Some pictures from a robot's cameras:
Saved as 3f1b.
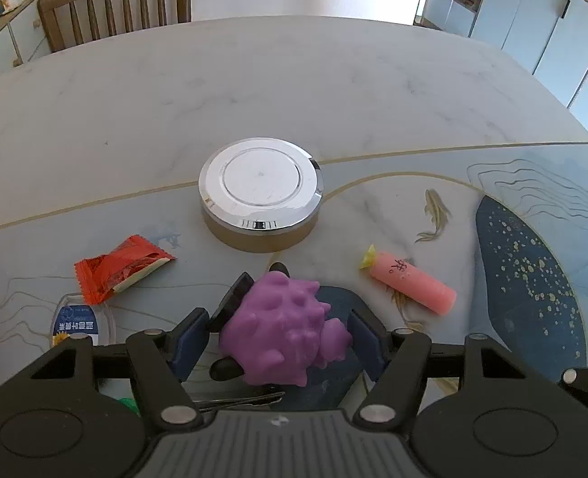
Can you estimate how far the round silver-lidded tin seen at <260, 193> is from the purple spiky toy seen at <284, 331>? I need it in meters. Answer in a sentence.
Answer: In the real scene, the purple spiky toy seen at <284, 331> and the round silver-lidded tin seen at <260, 193> are separated by 0.093 m, point to point.
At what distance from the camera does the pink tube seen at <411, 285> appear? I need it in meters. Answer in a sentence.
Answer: The depth at the pink tube seen at <411, 285> is 0.183 m.
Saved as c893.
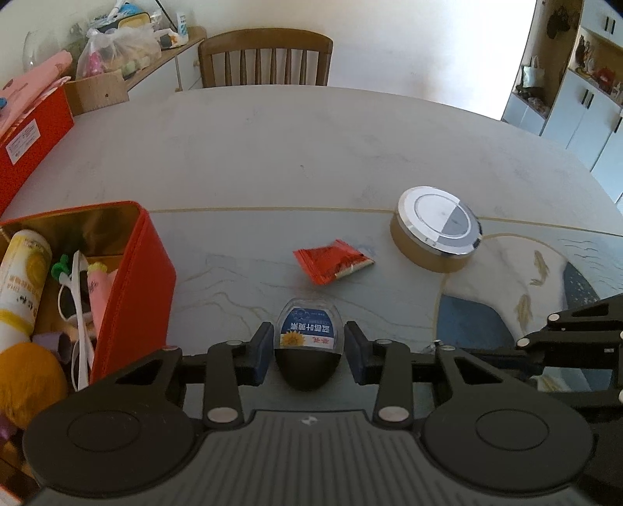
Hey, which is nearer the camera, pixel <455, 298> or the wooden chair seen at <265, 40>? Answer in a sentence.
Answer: Between the wooden chair seen at <265, 40> and pixel <455, 298>, the nearer to the camera turns out to be pixel <455, 298>.
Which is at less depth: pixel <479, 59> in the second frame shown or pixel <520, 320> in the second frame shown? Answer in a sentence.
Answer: Looking at pixel <479, 59> in the second frame shown and pixel <520, 320> in the second frame shown, what sits nearer the lens is pixel <520, 320> in the second frame shown.
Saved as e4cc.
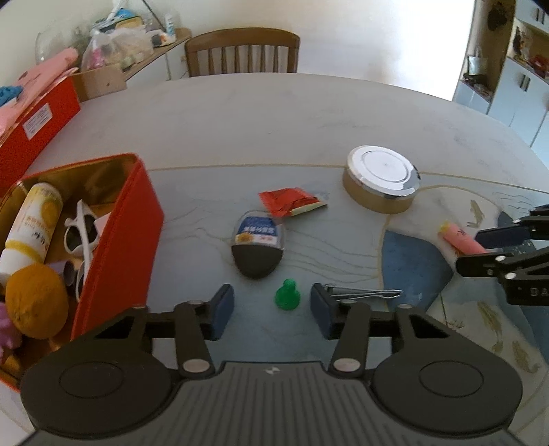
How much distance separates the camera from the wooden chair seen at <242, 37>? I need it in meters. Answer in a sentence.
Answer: The estimated depth of the wooden chair seen at <242, 37> from the camera is 0.805 m.
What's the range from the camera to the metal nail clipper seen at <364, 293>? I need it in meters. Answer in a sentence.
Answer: The metal nail clipper seen at <364, 293> appears at a camera distance of 0.168 m.
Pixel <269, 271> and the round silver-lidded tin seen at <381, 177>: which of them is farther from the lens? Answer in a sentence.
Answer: Looking at pixel <269, 271> and the round silver-lidded tin seen at <381, 177>, the one further back is the round silver-lidded tin seen at <381, 177>.
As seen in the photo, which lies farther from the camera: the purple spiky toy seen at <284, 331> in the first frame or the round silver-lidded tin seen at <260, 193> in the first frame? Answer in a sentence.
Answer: Between the purple spiky toy seen at <284, 331> in the first frame and the round silver-lidded tin seen at <260, 193> in the first frame, the more distant from the lens is the round silver-lidded tin.
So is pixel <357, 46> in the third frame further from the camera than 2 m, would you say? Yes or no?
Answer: No
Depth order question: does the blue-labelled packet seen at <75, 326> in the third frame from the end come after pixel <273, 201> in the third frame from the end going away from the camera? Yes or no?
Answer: No
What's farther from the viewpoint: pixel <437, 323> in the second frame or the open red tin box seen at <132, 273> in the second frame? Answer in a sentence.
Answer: Between pixel <437, 323> in the second frame and the open red tin box seen at <132, 273> in the second frame, the more distant from the lens is pixel <437, 323> in the second frame.
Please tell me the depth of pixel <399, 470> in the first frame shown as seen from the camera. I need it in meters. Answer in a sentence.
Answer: The range from the camera to pixel <399, 470> in the first frame shown is 0.044 m.
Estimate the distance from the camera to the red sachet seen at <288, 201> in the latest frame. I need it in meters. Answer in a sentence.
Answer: The distance from the camera to the red sachet seen at <288, 201> in the latest frame is 0.197 m.
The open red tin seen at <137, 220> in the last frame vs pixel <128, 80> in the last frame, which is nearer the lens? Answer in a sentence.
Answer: The nearer to the camera, of the open red tin seen at <137, 220> in the last frame and pixel <128, 80> in the last frame, is the open red tin seen at <137, 220> in the last frame.
